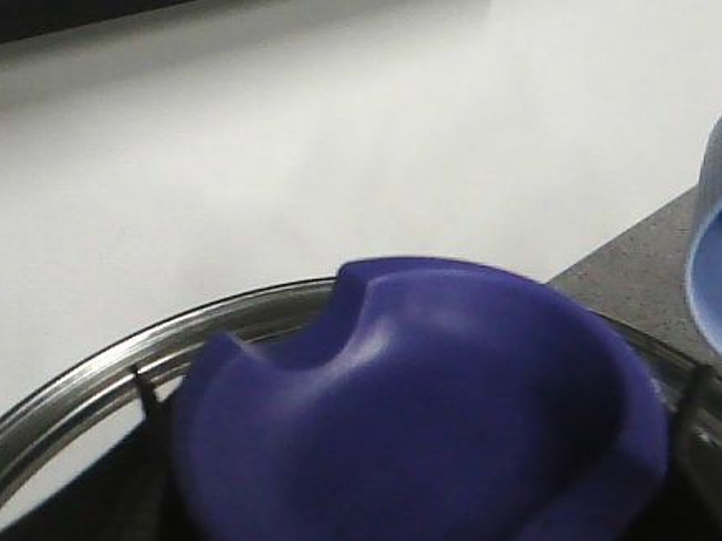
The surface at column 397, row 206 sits 49.7 centimeters from the camera.
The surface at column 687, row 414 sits 9.5 centimeters from the camera.
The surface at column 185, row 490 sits 8.7 centimeters from the camera.
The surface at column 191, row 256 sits 40.9 centimeters from the camera.
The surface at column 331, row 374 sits 10.4 centimeters from the camera.
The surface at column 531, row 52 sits 52.0 centimeters from the camera.
